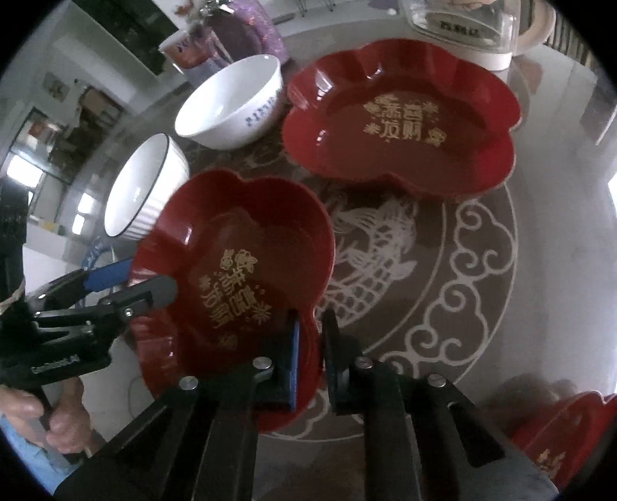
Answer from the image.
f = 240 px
Prompt: Is the separation between pixel (247,194) and the camera under 40 cm? Write 1 for yes and 0 for no.
Response: 1

Prompt: how far apart pixel (461,167) and pixel (251,246)
Response: 16.2 cm.

Prompt: Give the depth of pixel (226,390) relative to the camera.
Response: 6.5 cm.

Prompt: Along the viewing direction, how far away is pixel (240,308)?
Response: 16.1 cm.

Prompt: For this image, determine the depth of pixel (251,246).
Response: 17.1 cm.

Prompt: Out of pixel (461,167) and pixel (493,325), which one is the farther away?
Response: Pixel (461,167).

